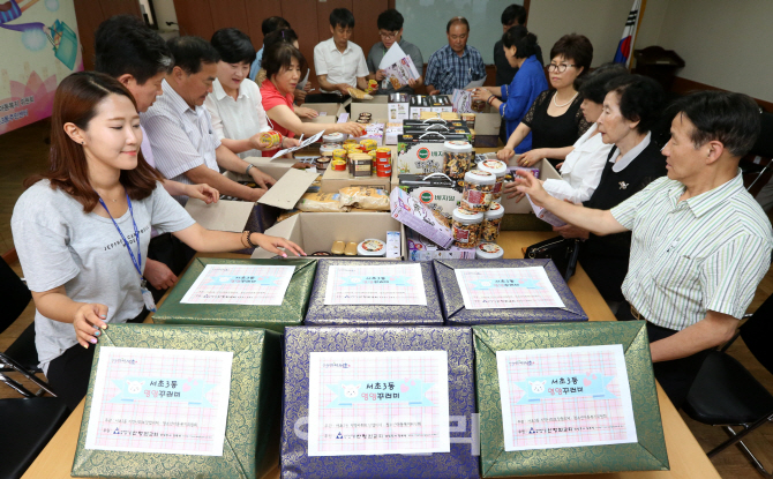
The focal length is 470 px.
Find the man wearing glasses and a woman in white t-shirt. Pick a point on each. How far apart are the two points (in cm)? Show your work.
Man wearing glasses: pixel (385, 43), depth ≈ 353.4 cm
Woman in white t-shirt: pixel (98, 229), depth ≈ 119.9 cm
Offset across the image ≈ 160.7 cm
Depth offset = 353.4 - 119.9 = 233.5 cm
Total distance = √(offset across the image² + depth offset²) = √(160.7² + 233.5²) = 283.5 cm
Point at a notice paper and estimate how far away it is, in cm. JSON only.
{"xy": [160, 401], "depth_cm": 85.5}
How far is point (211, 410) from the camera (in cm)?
84.8
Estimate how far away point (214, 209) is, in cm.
154.9
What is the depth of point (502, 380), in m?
0.866
